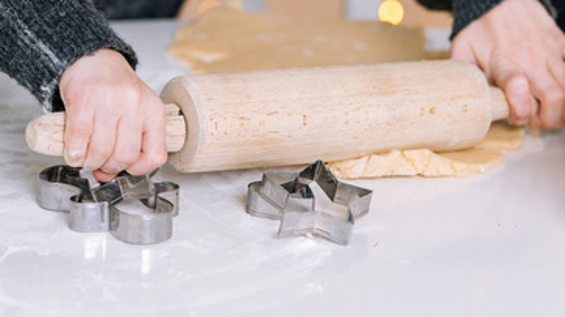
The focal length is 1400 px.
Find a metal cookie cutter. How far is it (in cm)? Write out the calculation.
Position in the image: (111, 203)
Edges: (39, 188), (174, 216)
Apparent span = sqrt((174 - 39)^2 + (216 - 188)^2) = 138 px
True span: about 10.0 cm
Depth = focal length * true span / apparent span = 1400 * 10.0 / 138 = 101.4 cm
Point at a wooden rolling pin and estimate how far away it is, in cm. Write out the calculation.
Position in the image: (312, 113)
Edges: (27, 136), (504, 99)
Apparent span = sqrt((504 - 27)^2 + (136 - 99)^2) = 478 px
True span: about 37.4 cm
Depth = focal length * true span / apparent span = 1400 * 37.4 / 478 = 109.5 cm
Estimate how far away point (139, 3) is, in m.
1.585
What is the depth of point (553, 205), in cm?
109.0
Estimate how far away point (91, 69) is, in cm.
103.0
